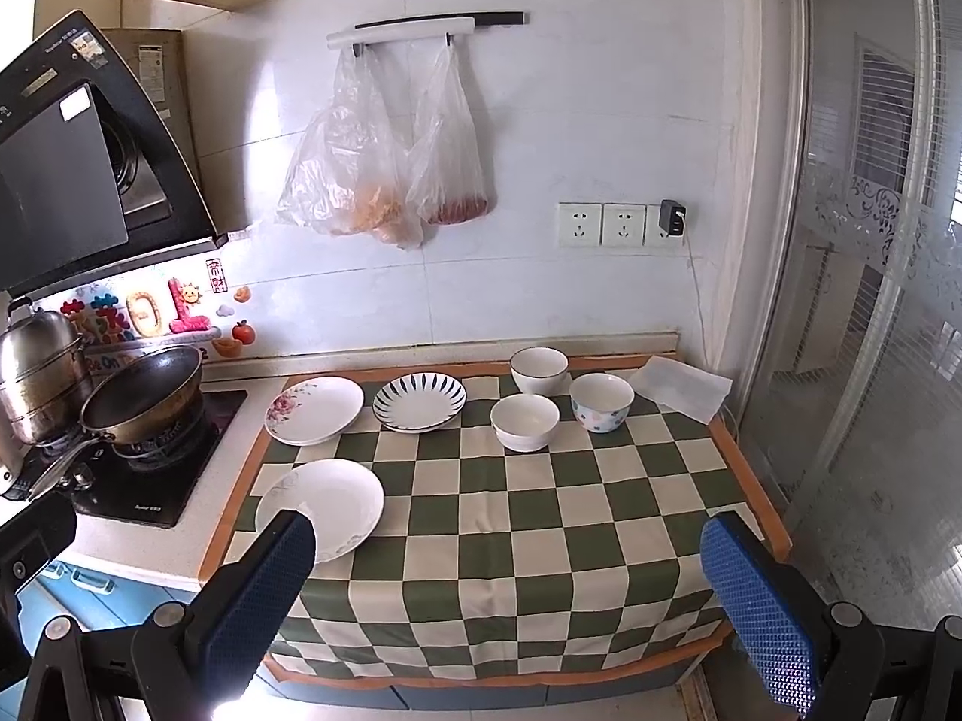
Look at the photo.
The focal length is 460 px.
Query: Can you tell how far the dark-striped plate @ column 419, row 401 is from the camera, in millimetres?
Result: 903mm.
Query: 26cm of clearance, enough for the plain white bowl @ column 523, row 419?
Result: Yes.
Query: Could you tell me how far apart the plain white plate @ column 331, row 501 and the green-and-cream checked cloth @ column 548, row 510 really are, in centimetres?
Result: The distance is about 34.3cm.
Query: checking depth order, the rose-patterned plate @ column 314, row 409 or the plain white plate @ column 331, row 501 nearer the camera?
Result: Looks like the plain white plate.
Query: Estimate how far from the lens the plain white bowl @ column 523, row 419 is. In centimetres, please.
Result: It's 82.8cm away.
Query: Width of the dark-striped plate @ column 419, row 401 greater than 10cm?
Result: Yes.
